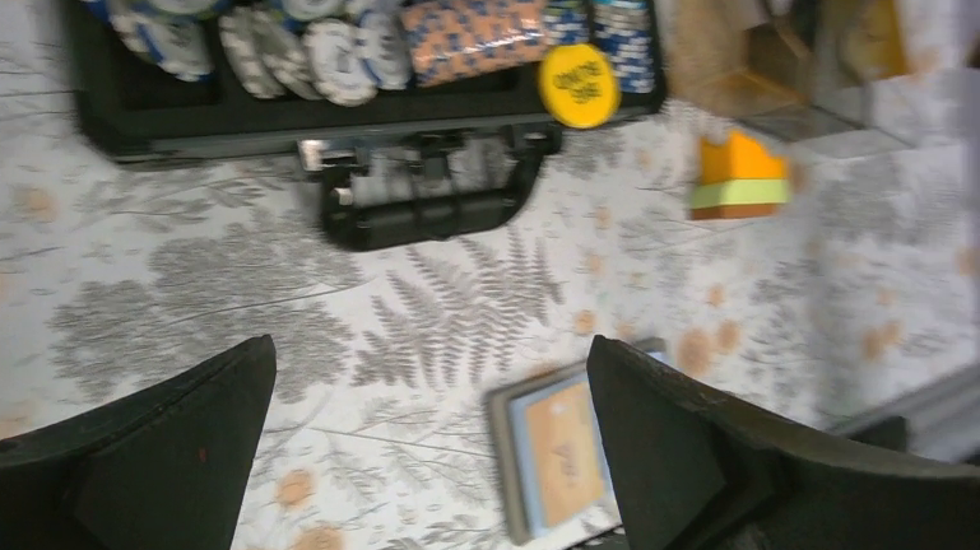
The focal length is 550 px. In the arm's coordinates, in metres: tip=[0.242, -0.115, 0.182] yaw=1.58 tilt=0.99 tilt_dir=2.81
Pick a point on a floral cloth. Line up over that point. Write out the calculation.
Floral cloth: pixel (92, 273)
Where the gripper would land: (299, 325)
Error right in the image: about -0.099 m
Error up in the image: about 0.027 m
Image right, in the arm's axes = (cos(yaw), sin(yaw)) = (cos(1.58), sin(1.58)) = (-0.009, 1.000)
Image up, in the arm's axes = (-sin(yaw), cos(yaw)) = (-1.000, -0.009)
Move = error right * image right + error up * image up = -0.099 * (-0.009, 1.000) + 0.027 * (-1.000, -0.009) = (-0.026, -0.099) m
Target = tip + move = (0.242, -0.115) + (-0.026, -0.099) = (0.216, -0.214) m
Length of the move = sqrt((-0.026)^2 + (-0.099)^2) = 0.102 m
Lined up before the move (within 0.02 m)? 0.102 >= 0.02, so no
